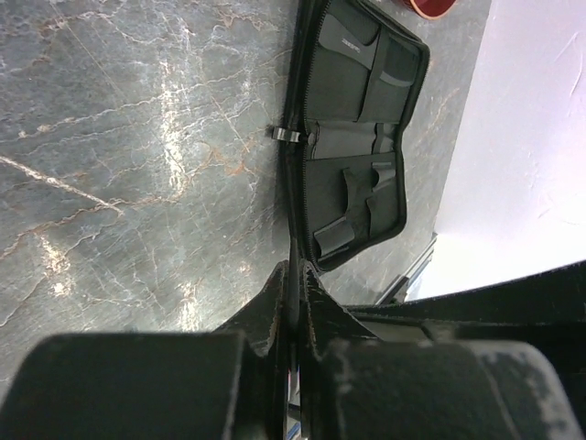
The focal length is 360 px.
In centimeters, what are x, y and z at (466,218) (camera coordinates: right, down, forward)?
(37.7, -0.6, 79.9)

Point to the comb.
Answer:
(296,241)

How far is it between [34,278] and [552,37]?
802 mm

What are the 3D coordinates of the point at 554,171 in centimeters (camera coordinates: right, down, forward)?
(49.1, -9.4, 67.9)

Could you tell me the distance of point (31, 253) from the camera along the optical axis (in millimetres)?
143

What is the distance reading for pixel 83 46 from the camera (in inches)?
5.36

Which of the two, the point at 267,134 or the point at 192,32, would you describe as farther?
the point at 267,134

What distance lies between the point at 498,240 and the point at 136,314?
2.576 feet

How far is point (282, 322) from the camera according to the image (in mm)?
86

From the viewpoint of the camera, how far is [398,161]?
1.394 feet

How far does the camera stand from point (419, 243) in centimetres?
73.9

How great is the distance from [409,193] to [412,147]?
0.284 feet

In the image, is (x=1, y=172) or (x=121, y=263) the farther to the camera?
(x=121, y=263)

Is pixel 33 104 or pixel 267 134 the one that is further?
pixel 267 134

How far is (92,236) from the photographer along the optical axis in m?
0.162

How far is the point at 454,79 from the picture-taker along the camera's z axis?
57.8cm

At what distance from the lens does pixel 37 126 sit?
132 millimetres

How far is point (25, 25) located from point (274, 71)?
13.4cm
